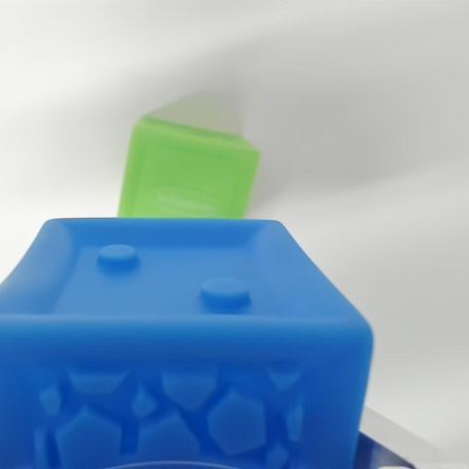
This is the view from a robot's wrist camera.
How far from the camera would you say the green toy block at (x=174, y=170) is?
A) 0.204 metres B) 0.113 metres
A) 0.204 metres

